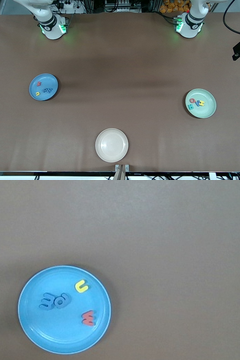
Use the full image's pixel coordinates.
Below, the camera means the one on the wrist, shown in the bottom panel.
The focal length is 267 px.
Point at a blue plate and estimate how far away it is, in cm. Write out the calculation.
Location: (39, 327)
Opposite edges: (18, 310), (111, 310)
Size in pixels = 111 − 18 = 93 px
Physical size ≈ 19.9 cm
Depth = focal length × physical size / size in pixels = 267 × 19.9 / 93 = 57.1 cm
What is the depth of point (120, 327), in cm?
60.3
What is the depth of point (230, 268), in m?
0.567
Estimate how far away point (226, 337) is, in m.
0.605
